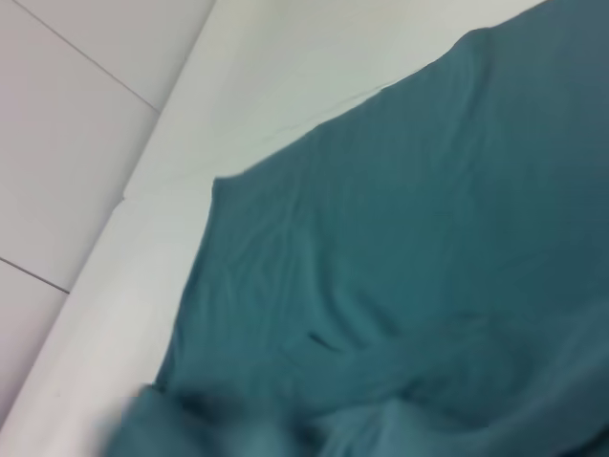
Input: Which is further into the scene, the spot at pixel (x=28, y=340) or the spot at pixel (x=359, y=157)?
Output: spot at pixel (x=28, y=340)
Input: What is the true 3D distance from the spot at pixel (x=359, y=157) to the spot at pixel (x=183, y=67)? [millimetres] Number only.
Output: 762
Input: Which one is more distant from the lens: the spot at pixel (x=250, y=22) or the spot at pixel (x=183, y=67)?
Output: spot at pixel (x=183, y=67)
